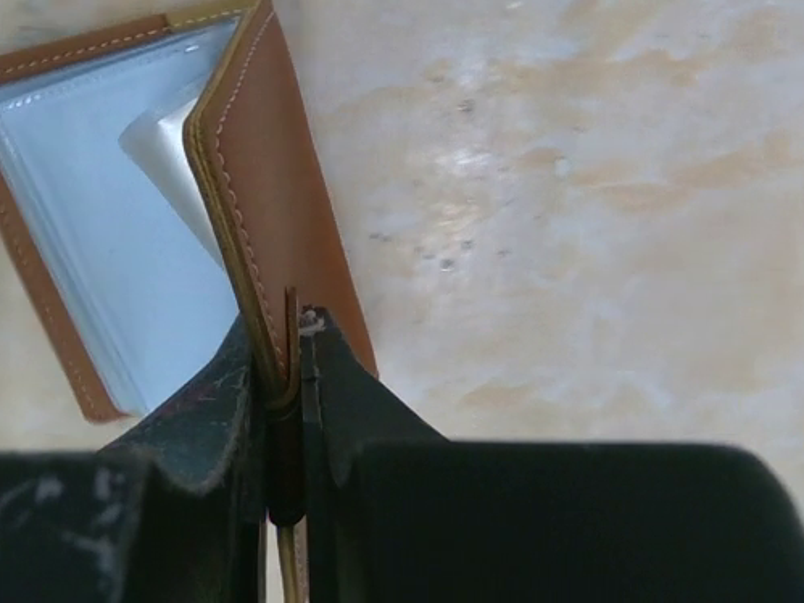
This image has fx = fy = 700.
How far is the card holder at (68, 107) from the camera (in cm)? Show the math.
Actual span ≈ 8.6 cm
Edge pixels: (15, 263), (321, 178)
Span in the image = √((321 - 15)² + (263 - 178)²) = 318 px
Distance from the camera = focal length × actual span / span in the image = 700 × 8.6 / 318 = 18.9 cm
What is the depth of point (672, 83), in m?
0.18
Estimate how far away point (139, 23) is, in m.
0.17
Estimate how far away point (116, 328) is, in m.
0.19
